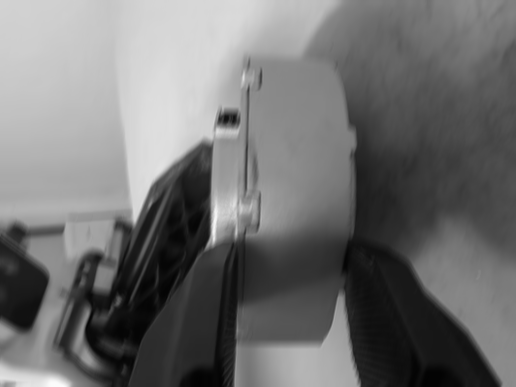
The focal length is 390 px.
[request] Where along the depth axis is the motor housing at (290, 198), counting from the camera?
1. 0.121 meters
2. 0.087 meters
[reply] 2
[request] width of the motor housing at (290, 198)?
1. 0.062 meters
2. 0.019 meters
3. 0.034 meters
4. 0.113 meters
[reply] 3
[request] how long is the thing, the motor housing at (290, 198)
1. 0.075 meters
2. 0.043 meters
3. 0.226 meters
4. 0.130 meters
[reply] 1
